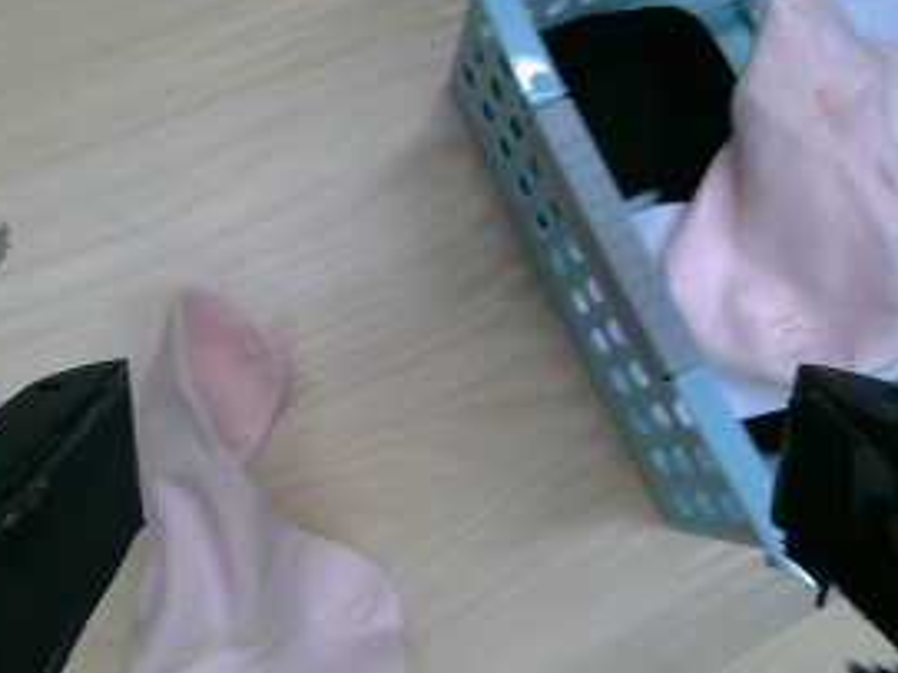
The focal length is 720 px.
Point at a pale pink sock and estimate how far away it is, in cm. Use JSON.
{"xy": [823, 180], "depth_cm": 23.7}
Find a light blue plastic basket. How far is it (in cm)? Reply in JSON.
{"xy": [704, 505], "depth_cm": 22.6}
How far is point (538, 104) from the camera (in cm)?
19.2
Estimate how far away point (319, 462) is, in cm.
25.1
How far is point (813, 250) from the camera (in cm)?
24.4
